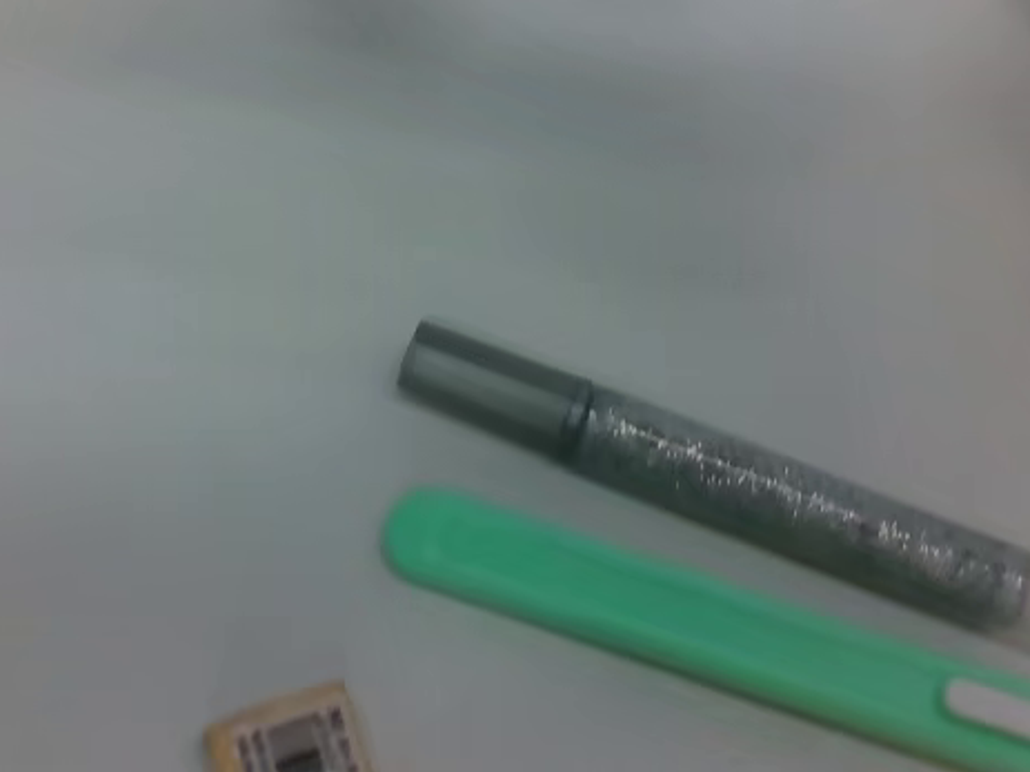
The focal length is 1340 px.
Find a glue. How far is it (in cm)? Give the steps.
Position in the image: (730, 483)
Endpoints: (752, 543), (786, 456)
Span in the image = √((786 - 752)² + (543 - 456)²) = 93 px
Physical span ≈ 1.6 cm
Distance from the camera = focal length × physical span / span in the image = 1340 × 1.6 / 93 = 23.1 cm
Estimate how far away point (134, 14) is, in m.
0.280
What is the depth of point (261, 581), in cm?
22.2
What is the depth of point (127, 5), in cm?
28.1
